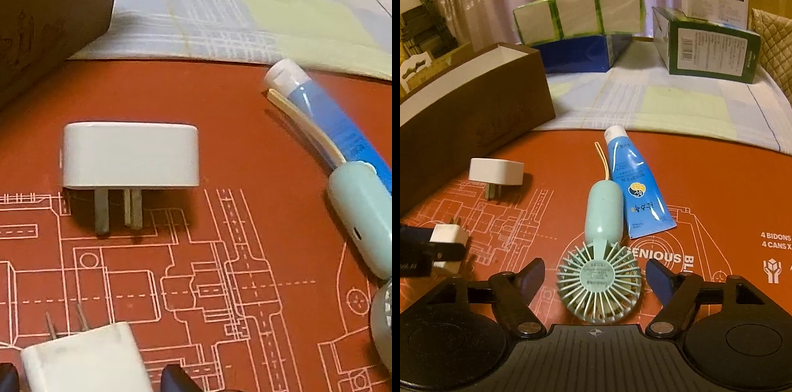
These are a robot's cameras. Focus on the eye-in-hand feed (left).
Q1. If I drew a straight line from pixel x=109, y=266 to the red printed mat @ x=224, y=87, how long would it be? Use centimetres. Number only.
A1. 15.9

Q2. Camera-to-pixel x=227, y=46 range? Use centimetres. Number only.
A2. 32.5

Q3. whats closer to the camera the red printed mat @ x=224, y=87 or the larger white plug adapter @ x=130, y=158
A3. larger white plug adapter

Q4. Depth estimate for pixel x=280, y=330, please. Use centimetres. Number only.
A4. 20.2

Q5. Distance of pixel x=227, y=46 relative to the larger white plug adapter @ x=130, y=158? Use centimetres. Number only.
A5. 18.2

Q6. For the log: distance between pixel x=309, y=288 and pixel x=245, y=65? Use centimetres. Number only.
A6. 17.8

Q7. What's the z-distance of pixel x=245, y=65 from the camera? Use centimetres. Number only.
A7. 32.9

